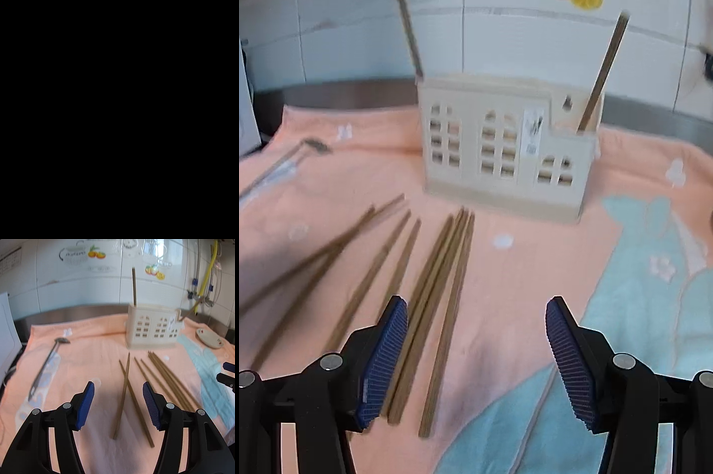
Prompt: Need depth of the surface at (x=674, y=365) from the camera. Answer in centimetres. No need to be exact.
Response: Estimated at 19 cm.

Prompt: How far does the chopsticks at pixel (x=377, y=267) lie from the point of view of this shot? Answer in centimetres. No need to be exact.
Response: Looks like 28 cm.

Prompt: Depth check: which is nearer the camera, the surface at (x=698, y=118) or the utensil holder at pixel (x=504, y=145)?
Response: The nearer one is the utensil holder at pixel (x=504, y=145).

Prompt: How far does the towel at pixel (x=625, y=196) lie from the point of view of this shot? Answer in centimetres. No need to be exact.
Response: I'd say 39 cm.

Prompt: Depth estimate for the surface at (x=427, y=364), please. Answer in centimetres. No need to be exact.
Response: I'd say 21 cm.

